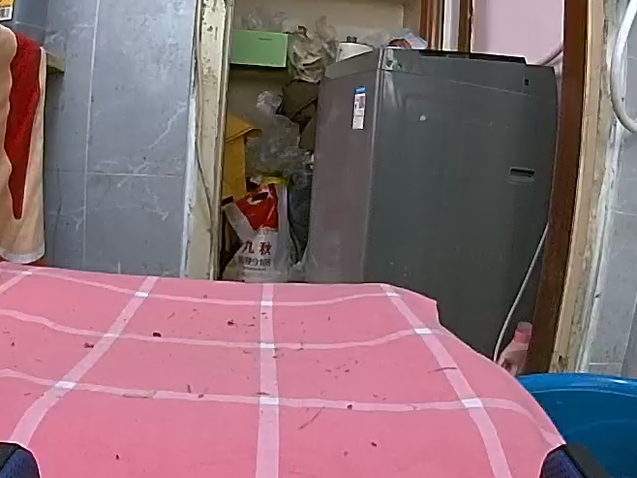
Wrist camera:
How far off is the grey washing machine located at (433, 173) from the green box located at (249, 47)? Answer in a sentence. A string stretched from the green box located at (249, 47) to the grey washing machine located at (433, 173) would measure 92.8 centimeters.
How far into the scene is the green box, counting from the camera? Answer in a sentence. The distance between the camera and the green box comes out to 191.3 centimeters.
